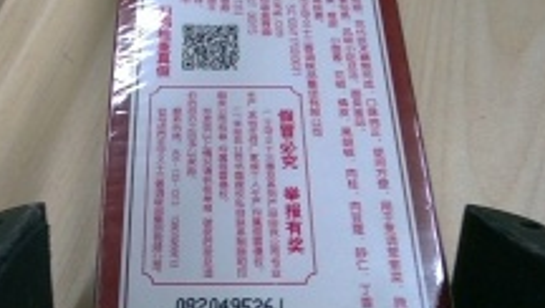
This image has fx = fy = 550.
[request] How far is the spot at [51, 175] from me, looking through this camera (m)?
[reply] ~0.119 meters
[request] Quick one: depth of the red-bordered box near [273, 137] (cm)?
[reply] ~10.1 centimeters
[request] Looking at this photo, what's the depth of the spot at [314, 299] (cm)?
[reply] ~8.8 centimeters
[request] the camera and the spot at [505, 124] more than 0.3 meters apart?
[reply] no
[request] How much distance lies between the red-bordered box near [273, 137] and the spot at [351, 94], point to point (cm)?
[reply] ~1.8 centimeters
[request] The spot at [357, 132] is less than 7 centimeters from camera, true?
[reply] no
